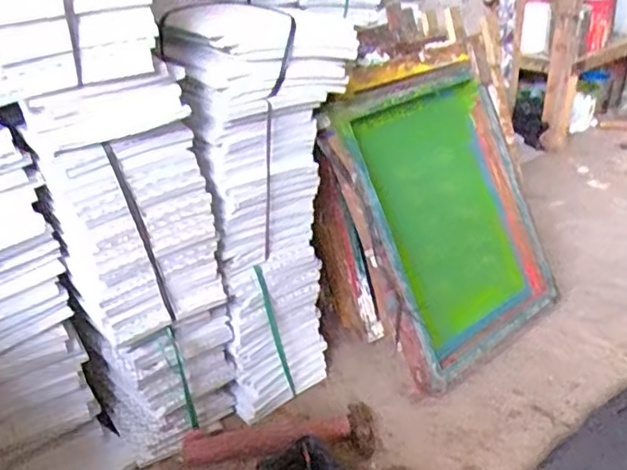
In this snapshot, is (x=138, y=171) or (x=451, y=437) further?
(x=451, y=437)

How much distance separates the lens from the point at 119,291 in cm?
69.1

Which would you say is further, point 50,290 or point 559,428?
point 559,428

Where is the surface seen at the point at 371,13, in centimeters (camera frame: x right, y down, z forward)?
(10.5, -39.8, 108.1)

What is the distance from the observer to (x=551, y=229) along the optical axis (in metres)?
1.175

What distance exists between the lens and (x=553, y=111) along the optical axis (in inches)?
57.93

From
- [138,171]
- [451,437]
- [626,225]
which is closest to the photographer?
[138,171]

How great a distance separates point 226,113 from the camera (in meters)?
0.696

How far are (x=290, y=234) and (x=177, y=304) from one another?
0.624 feet

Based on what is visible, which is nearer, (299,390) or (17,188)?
(17,188)

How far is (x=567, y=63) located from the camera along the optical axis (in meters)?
1.397

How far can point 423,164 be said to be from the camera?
3.130 ft

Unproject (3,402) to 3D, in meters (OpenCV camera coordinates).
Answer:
(-0.380, 0.206, 0.736)

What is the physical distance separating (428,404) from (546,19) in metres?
1.077

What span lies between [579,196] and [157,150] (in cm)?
99.1

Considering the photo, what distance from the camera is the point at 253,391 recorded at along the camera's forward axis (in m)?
0.884

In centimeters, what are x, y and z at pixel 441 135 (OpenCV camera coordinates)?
(20.5, -15.9, 95.8)

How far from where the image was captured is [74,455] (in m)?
0.823

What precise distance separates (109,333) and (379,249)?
37.4cm

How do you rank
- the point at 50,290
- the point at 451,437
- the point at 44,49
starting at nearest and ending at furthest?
the point at 44,49, the point at 50,290, the point at 451,437

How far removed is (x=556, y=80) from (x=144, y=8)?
1.147m

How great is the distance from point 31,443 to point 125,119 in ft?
1.489

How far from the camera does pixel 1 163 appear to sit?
2.137ft
